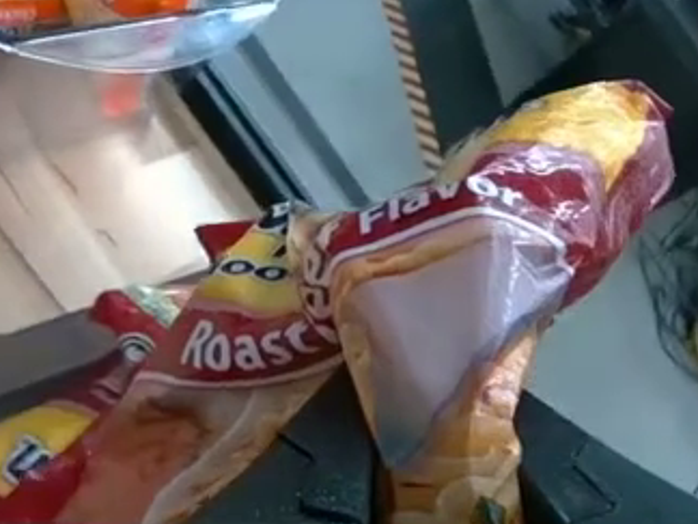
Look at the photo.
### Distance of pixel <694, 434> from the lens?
Roughly 2295 millimetres

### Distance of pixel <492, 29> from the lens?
Roughly 2788 millimetres

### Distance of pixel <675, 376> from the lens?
Roughly 2392 millimetres

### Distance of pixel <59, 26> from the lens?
Roughly 340 millimetres

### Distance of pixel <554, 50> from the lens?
Roughly 3087 millimetres

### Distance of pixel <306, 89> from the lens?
Roughly 1907 millimetres

